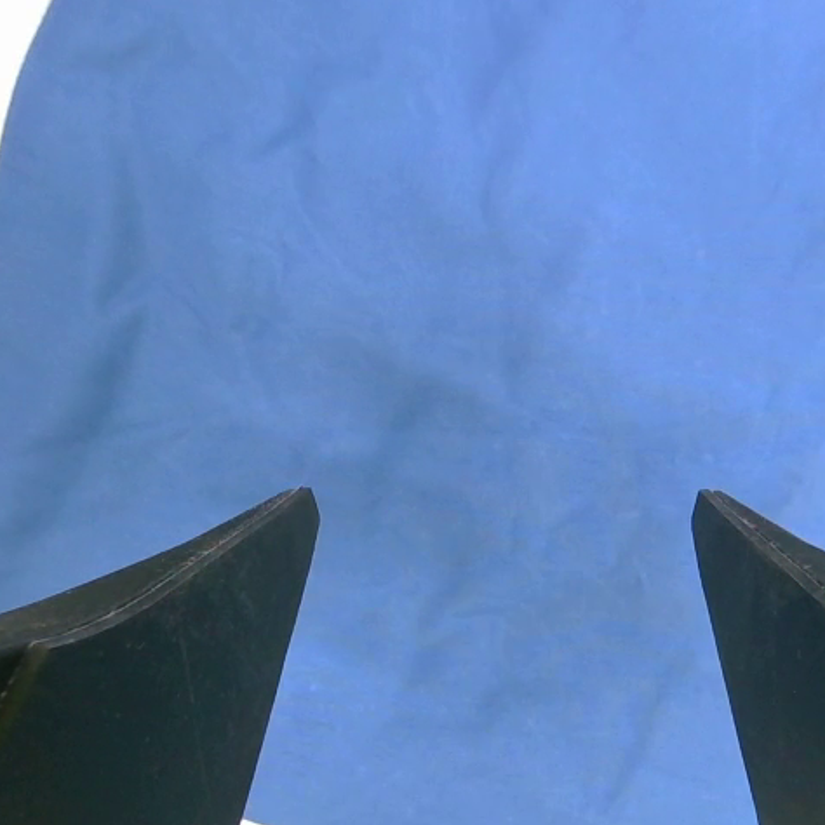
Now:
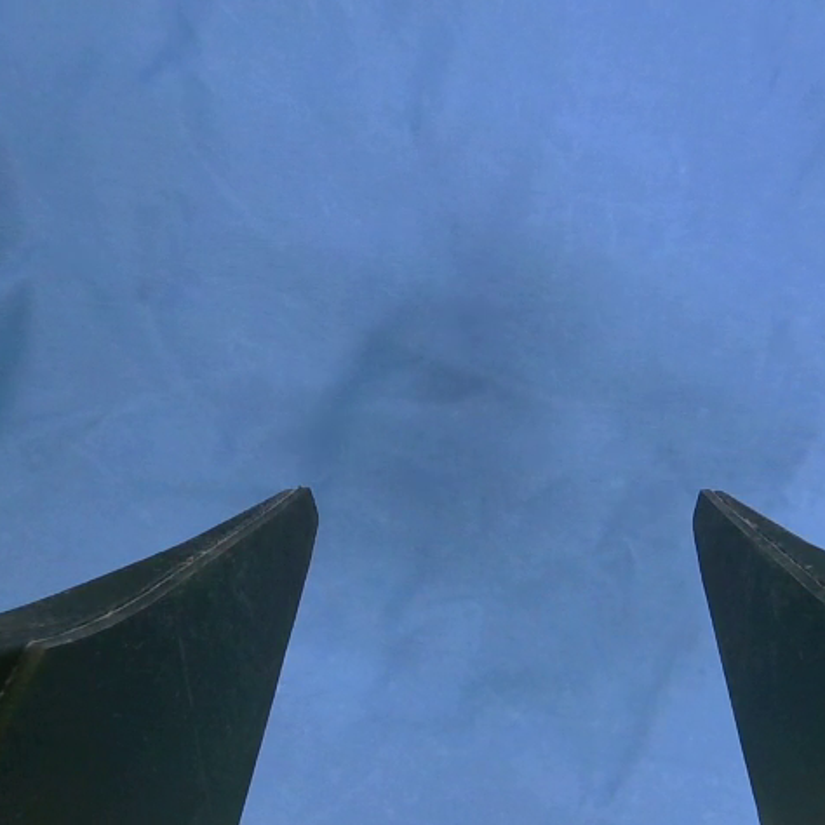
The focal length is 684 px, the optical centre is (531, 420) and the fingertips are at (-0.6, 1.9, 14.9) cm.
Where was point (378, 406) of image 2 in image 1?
[431, 433]
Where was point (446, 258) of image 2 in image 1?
[501, 312]
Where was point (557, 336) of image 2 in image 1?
[589, 384]
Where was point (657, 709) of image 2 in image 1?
[657, 722]
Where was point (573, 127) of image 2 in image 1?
[613, 214]
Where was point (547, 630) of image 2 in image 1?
[563, 644]
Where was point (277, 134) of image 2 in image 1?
[371, 203]
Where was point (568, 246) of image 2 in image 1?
[602, 309]
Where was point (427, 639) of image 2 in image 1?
[455, 648]
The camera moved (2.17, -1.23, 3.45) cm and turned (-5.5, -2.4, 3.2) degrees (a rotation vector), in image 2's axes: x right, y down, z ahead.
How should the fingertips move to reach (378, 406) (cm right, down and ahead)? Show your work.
Same point in image 1: (431, 433)
Lens distortion: small
With the camera's turn undone = (431, 433) rotated by (5.5, 2.4, -3.2) degrees = (459, 372)
Parallax in x = 459 − 378 = 81 px
Pixels from centre = 459 − 531 = -72 px
Depth = (focal length × move right − pixels from centre × move ahead) ÷ parallax = (684 × 2.17 − (-72) × 3.45) ÷ 81 = (1484.28 − (-248.4)) ÷ 81 = 1732.68 ÷ 81 = 21.4 cm
Right of the camera = (x − centre x) × depth ÷ focal length = (378 − 531) × 21.4 ÷ 684 = -4.8 cm
Down from the camera = (y − centre y) × depth ÷ focal length = (406 − 420) × 21.4 ÷ 684 = -0.4 cm
Offset = (right, down, depth) − fingertips = (-4.8, -0.4, 21.4) − (-0.6, 1.9, 14.9) = (-4.2, -2.3, 6.5) cm
Between the fingers? no
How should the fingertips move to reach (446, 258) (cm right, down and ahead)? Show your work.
Same point in image 1: (501, 312)
Lens distortion: small
With the camera's turn undone = (501, 312) rotated by (5.5, 2.4, -3.2) degrees = (521, 245)
Parallax in x = 521 − 446 = 75 px
Pixels from centre = 521 − 531 = -10 px
Depth = (focal length × move right − pixels from centre × move ahead) ÷ parallax = (684 × 2.17 − (-10) × 3.45) ÷ 75 = (1484.28 − (-34.5)) ÷ 75 = 1518.78 ÷ 75 = 20.3 cm
Right of the camera = (x − centre x) × depth ÷ focal length = (446 − 531) × 20.3 ÷ 684 = -2.5 cm
Down from the camera = (y − centre y) × depth ÷ focal length = (258 − 420) × 20.3 ÷ 684 = -4.8 cm
Offset = (right, down, depth) − fingertips = (-2.5, -4.8, 20.3) − (-0.6, 1.9, 14.9) = (-1.9, -6.7, 5.4) cm
Between the fingers? no
